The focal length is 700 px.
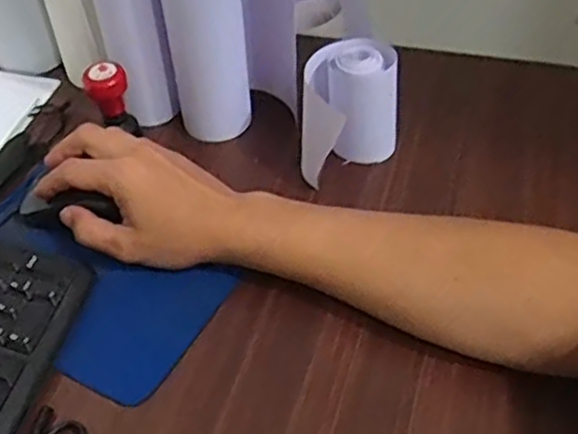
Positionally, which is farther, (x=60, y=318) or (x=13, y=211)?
(x=13, y=211)

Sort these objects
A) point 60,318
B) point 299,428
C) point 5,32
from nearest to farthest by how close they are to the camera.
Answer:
point 299,428
point 60,318
point 5,32

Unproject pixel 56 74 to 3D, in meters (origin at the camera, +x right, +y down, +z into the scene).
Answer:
(-0.230, -0.139, 0.688)

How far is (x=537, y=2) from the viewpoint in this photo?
0.991 metres

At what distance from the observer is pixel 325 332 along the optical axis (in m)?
0.469

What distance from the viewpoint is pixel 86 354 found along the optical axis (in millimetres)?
451

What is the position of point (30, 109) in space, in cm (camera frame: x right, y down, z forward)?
(-24.0, -9.9, 64.3)

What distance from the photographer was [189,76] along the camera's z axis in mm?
581

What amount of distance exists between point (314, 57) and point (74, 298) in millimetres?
264

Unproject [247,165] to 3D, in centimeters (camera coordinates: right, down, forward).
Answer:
(-3.6, -4.3, 59.4)

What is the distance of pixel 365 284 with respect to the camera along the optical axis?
17.58 inches

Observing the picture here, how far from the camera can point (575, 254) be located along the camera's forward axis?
0.419 metres

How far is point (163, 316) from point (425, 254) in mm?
181

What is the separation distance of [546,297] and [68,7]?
0.454 m

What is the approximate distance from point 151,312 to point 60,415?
9.2cm

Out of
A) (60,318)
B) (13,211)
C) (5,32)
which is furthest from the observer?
(5,32)

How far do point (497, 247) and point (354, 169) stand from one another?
0.179 meters

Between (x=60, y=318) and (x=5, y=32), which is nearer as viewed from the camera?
(x=60, y=318)

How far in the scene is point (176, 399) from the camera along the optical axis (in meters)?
0.435

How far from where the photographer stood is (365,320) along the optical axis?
1.548 ft

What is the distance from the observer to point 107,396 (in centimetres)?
43.6

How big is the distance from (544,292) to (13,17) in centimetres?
52.4

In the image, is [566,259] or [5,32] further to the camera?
[5,32]
